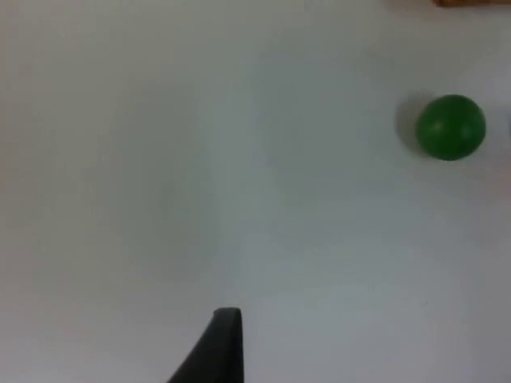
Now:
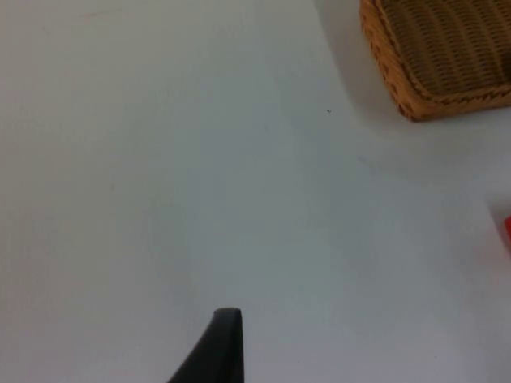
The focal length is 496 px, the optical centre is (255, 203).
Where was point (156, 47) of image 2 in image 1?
out of view
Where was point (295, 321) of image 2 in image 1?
[272, 263]
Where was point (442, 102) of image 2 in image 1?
out of view
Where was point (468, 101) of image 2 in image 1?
out of view
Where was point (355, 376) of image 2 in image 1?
[338, 326]
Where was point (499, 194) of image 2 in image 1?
out of view
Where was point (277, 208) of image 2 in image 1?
[257, 116]
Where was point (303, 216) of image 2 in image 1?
[290, 127]
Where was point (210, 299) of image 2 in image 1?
[166, 233]
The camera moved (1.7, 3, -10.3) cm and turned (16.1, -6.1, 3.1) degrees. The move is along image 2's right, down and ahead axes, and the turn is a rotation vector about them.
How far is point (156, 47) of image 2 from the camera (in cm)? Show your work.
In image 1: out of view, so can't triangulate
Depth: about 48.4 cm
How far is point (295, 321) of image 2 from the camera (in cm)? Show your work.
In image 1: (272, 263)
Lens distortion: small
Corrected for the turn = (272, 263) rotated by (-16.1, 6.1, -3.1) degrees = (337, 412)
Disparity in y = 412 - 321 = 91 px
Pixels from centre = 412 - 203 = 209 px
Depth = (focal length * move down - pixels from centre * move ahead) / disparity = (496 * 3 - 209 * (-10.3)) / 91 = (1488 - (-2152.7)) / 91 = 3640.7 / 91 = 40.0 cm
